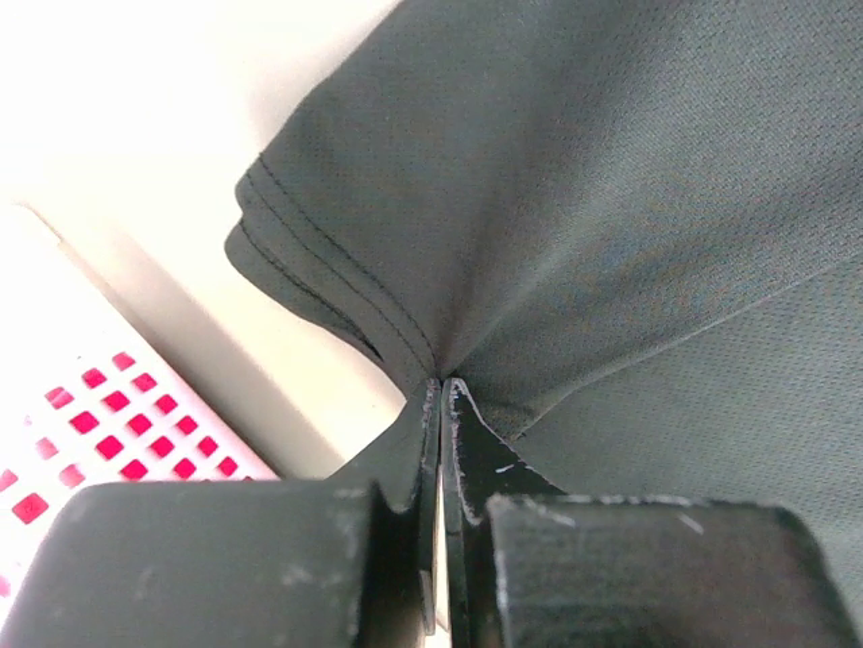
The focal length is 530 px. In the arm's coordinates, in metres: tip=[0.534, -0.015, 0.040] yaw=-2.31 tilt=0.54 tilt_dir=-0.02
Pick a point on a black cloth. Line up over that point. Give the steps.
Black cloth: at (583, 208)
Where the gripper would land: (459, 367)
Error right in the image ≈ 0.033 m
Error up in the image ≈ 0.054 m
Image right, in the arm's axes = (cos(yaw), sin(yaw)) = (cos(-2.31), sin(-2.31)) = (-0.674, -0.739)
Image up, in the arm's axes = (-sin(yaw), cos(yaw)) = (0.739, -0.674)
Move = error right * image right + error up * image up = 0.033 * (-0.674, -0.739) + 0.054 * (0.739, -0.674) = (0.018, -0.061) m
Target = tip + move = (0.534, -0.015) + (0.018, -0.061) = (0.552, -0.076) m
Length of the move = sqrt(0.018^2 + (-0.061)^2) = 0.064 m
Already lined up (within 0.02 m)? 0.064 >= 0.02, so no
